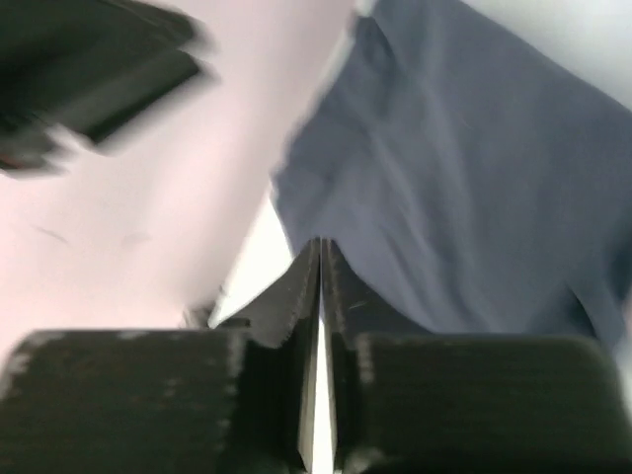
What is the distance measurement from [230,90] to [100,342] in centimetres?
46.3

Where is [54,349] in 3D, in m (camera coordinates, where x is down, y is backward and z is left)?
(0.010, -0.035, 0.025)

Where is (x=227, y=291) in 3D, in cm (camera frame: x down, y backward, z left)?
(7.8, -58.2, 13.6)

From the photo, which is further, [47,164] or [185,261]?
[185,261]

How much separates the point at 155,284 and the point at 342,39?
0.418m

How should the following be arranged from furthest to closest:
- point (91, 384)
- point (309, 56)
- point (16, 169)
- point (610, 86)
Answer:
point (309, 56) → point (610, 86) → point (16, 169) → point (91, 384)

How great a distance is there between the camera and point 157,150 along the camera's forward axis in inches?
17.42

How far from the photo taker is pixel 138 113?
0.549 ft

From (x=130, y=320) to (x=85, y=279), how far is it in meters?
0.092

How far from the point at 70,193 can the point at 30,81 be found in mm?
316

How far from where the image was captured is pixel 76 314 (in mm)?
486

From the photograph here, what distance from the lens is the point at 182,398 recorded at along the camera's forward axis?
32 millimetres

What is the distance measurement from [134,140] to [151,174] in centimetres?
4.4

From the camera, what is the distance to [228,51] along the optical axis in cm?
42.7

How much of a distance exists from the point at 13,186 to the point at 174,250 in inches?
7.56

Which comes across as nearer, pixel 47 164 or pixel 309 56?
pixel 47 164

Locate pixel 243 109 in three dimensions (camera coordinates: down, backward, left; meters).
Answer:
(-0.166, -0.466, 0.090)

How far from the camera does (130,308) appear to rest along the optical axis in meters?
0.520

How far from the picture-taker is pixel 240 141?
1.587 feet

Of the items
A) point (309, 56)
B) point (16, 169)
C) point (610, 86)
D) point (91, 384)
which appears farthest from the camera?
point (309, 56)

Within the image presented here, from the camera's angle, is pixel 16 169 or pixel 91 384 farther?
pixel 16 169

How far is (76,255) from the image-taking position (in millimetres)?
452

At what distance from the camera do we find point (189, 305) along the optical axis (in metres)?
0.564
